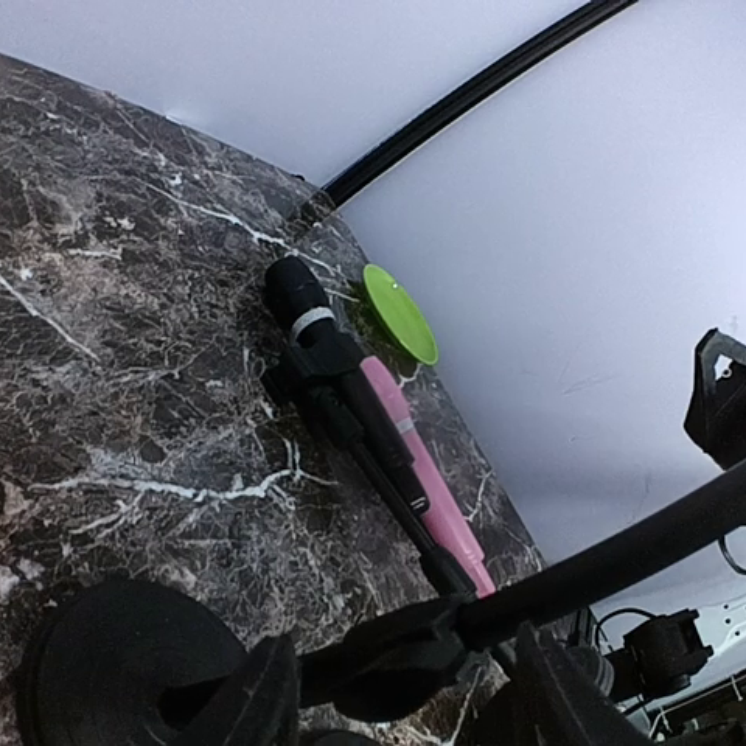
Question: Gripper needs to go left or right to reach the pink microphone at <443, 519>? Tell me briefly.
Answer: I'd say right.

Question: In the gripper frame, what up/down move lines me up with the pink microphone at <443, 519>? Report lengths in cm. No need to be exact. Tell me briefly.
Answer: It's 20 centimetres down in the gripper's frame.

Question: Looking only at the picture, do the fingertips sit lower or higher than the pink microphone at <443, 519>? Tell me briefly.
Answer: The fingertips are lower in the picture.

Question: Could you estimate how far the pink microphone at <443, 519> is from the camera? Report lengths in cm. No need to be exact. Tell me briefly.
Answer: Looks like 43 centimetres.

